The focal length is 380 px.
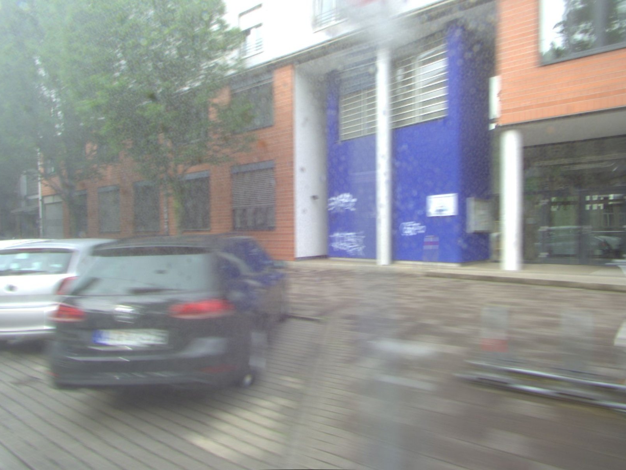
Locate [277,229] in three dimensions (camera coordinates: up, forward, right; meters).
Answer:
(0.21, 14.38, -1.33)

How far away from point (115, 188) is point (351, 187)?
46.3 feet

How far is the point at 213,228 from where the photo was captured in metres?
16.4

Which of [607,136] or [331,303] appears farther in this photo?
[607,136]

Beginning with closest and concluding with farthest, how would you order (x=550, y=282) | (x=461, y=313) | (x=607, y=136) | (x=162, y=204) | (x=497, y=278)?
(x=461, y=313) → (x=550, y=282) → (x=497, y=278) → (x=607, y=136) → (x=162, y=204)

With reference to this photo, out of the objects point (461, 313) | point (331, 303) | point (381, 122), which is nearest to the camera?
point (381, 122)

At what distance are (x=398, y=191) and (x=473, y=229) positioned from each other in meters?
2.52

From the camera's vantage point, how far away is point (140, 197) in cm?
1971

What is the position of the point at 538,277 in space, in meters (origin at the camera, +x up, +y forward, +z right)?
(-0.93, 8.81, 5.12)

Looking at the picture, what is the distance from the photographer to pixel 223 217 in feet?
52.8

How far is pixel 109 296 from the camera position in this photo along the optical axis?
2994 millimetres

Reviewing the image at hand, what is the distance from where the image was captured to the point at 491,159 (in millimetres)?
12728

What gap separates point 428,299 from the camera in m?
7.55

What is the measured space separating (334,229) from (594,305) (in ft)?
29.2

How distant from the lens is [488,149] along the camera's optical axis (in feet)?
41.2

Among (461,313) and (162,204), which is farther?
(162,204)

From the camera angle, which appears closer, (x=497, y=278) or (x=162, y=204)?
(x=497, y=278)

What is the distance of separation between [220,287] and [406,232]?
32.2 feet

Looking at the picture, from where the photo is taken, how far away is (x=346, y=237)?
46.1ft

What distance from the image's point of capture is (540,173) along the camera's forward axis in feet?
40.9

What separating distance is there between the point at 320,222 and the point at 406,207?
412 cm

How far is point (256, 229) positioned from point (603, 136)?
37.5ft

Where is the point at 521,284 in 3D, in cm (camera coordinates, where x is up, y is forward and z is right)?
(-107, 862, 464)
